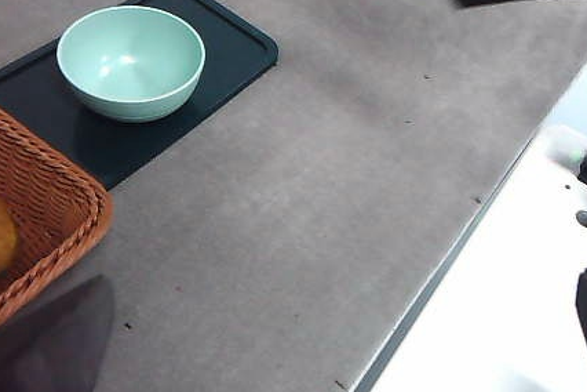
The wicker basket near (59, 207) right of the gripper?

No

Is the gripper going to be short of the wicker basket even after moving 8 in in the direction it points?

Yes

